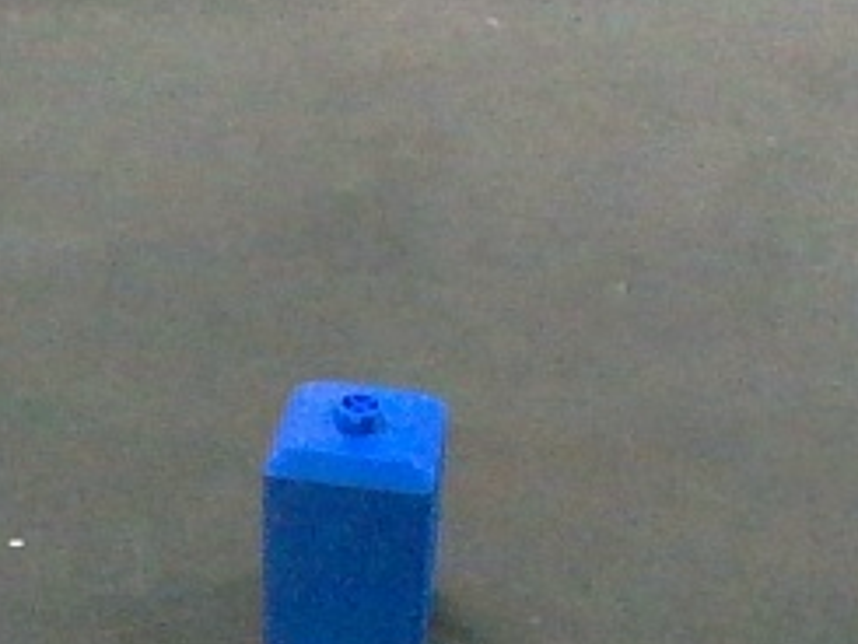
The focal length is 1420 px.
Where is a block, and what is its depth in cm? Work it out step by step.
Position in the image: (358, 533)
Opposite edges: (263, 526), (438, 539)
Size in pixels = sqrt((438 - 263)^2 + (539 - 526)^2) = 175 px
True size ≈ 4.7 cm
Depth = focal length * true size / size in pixels = 1420 * 4.7 / 175 = 38.1 cm
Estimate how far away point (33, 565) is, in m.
0.442
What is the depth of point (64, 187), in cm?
70.3
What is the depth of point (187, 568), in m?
0.442
